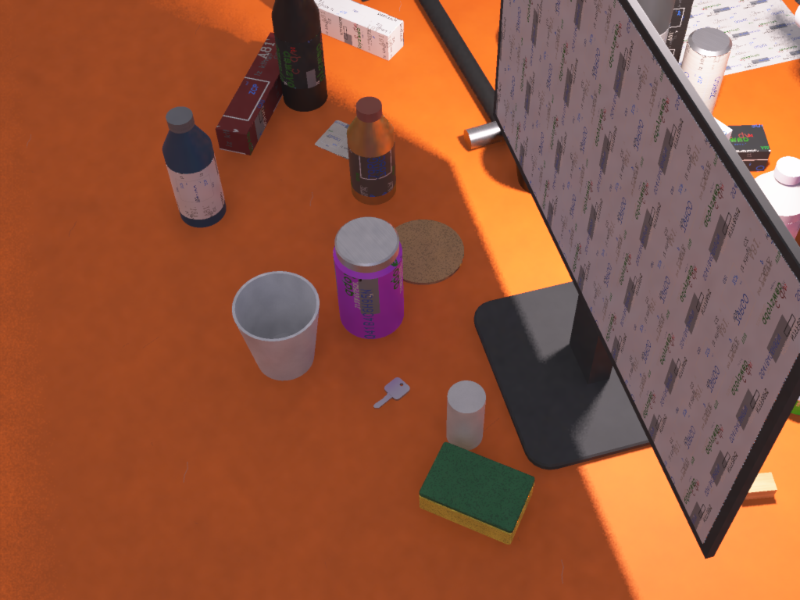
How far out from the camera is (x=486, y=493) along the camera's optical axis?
1.030 m

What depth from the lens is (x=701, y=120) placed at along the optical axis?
714mm

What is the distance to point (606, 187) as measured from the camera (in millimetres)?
915

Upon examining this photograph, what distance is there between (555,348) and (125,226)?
0.544 metres

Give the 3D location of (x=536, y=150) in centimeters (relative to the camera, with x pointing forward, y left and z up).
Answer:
(108.6, -14.1, 15.4)

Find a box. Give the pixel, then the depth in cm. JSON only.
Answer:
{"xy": [362, 26], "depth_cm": 144.8}

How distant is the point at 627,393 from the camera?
0.984 meters

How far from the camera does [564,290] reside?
1207 millimetres

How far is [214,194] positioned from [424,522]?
0.475 metres

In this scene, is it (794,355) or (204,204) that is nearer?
(794,355)

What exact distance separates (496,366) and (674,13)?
523mm

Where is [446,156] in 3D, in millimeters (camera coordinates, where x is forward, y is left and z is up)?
(1353, -60, 184)

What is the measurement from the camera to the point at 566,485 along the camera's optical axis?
42.14 inches

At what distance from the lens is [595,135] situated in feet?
2.992

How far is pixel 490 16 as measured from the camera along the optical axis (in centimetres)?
152.1

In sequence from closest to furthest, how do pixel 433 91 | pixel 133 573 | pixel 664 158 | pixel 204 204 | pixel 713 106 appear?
pixel 664 158 < pixel 133 573 < pixel 204 204 < pixel 713 106 < pixel 433 91

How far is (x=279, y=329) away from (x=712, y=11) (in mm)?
810

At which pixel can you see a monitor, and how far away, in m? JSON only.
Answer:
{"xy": [640, 265], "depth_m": 0.880}

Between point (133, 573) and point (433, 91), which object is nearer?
point (133, 573)
